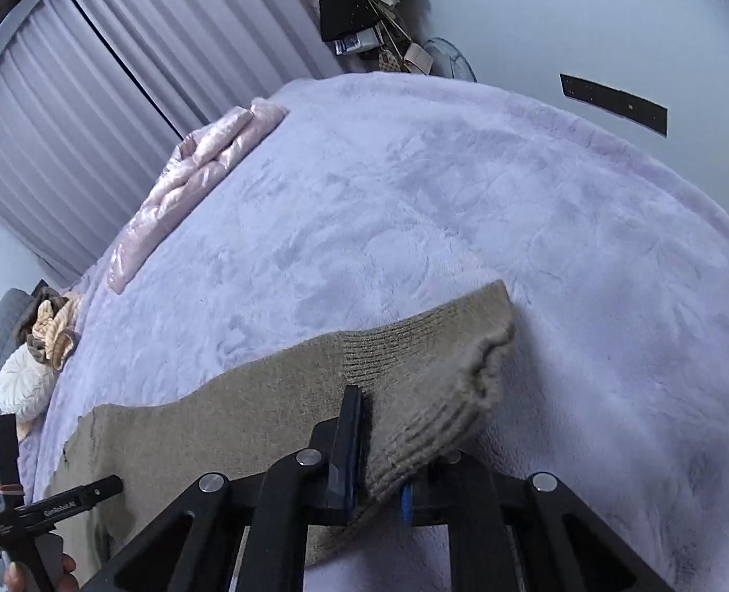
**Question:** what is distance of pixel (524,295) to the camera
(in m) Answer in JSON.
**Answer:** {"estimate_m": 0.126}

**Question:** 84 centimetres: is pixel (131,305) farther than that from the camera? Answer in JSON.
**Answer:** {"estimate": false}

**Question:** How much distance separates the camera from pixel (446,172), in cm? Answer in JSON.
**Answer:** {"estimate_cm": 20.7}

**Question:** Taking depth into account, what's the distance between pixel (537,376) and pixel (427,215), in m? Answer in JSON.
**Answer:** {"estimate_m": 0.121}

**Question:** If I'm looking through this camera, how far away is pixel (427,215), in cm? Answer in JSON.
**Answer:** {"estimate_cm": 19.0}

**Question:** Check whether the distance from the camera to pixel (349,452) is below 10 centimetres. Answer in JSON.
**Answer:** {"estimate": true}

